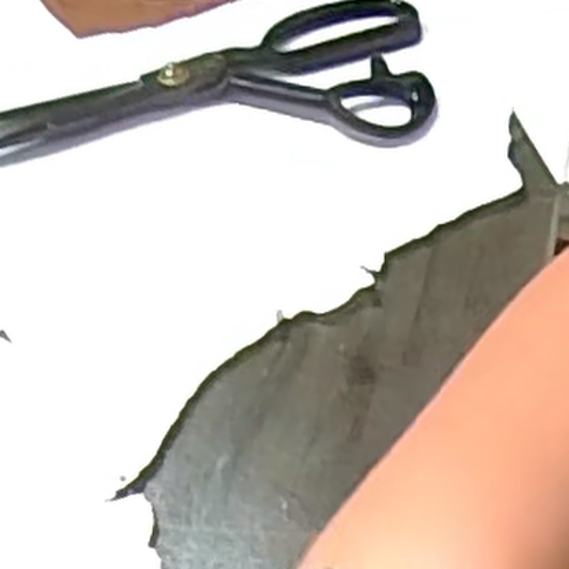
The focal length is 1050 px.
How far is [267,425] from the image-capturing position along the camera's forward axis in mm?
422

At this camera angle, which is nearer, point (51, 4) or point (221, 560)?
point (221, 560)

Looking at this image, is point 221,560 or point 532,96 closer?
point 221,560

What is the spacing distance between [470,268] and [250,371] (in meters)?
0.116

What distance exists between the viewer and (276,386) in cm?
43.7

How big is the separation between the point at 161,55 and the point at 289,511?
0.297 meters

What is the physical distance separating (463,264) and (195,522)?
0.175 m

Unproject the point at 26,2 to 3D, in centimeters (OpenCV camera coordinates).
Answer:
(-14.2, -15.4, 60.2)

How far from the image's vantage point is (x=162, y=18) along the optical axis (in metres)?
0.587

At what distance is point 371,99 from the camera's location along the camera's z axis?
0.530 m

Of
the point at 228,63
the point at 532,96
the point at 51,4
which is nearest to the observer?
the point at 228,63

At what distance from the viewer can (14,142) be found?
51.9cm

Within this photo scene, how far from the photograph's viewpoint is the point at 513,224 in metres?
0.492

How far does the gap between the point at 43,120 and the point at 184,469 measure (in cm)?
20.6

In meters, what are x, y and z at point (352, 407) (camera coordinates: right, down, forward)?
(0.028, 0.051, 0.433)

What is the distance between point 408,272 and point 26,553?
7.97 inches

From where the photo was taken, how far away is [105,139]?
52.9 centimetres

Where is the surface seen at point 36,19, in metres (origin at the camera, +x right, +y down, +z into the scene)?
(-0.134, -0.142, 0.590)

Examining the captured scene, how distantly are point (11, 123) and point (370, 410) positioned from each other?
0.767 feet

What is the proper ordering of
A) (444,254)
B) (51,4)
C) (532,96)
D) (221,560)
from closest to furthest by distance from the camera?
(221,560)
(444,254)
(51,4)
(532,96)

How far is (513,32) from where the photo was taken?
0.903 meters

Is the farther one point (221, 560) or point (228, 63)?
point (228, 63)

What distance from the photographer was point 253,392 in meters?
0.434
